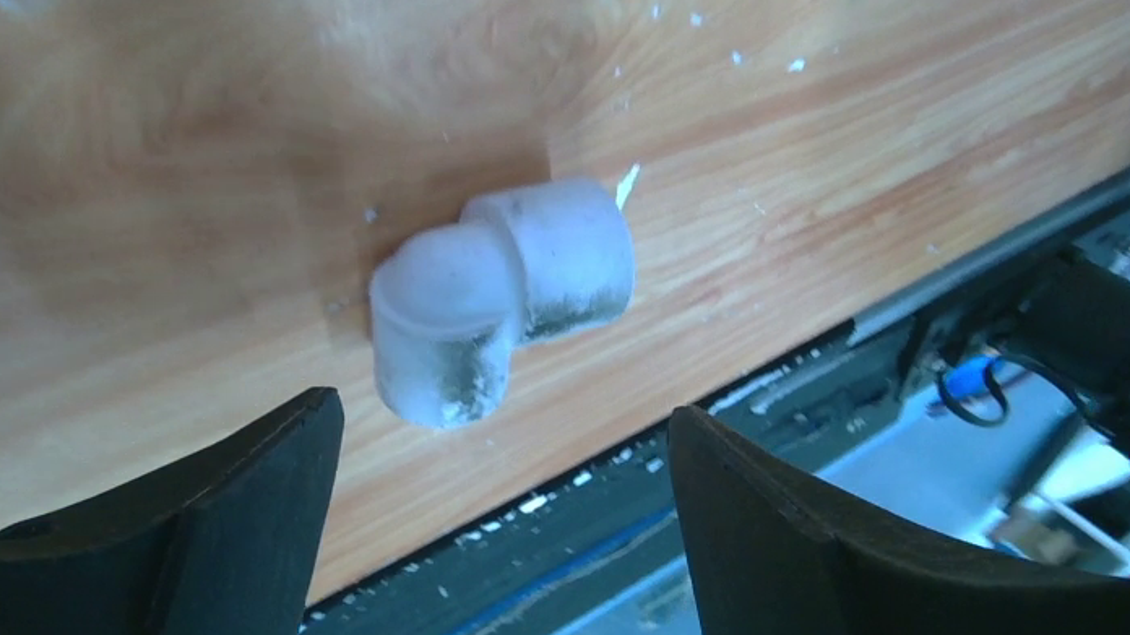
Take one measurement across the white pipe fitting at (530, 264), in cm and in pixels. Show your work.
Physical size ~ 7.1 cm
Opposite edges: (375, 383), (616, 200)
Apparent size = sqrt((616 - 375)**2 + (383 - 200)**2) = 303 px
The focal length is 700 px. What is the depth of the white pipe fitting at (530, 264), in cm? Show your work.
Depth = focal length * physical size / apparent size = 700 * 7.1 / 303 = 16.4 cm
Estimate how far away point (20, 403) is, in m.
0.146
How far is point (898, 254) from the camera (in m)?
0.306
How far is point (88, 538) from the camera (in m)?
0.069
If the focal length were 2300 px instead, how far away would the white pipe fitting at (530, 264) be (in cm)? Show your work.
Depth = focal length * physical size / apparent size = 2300 * 7.1 / 303 = 53.9 cm
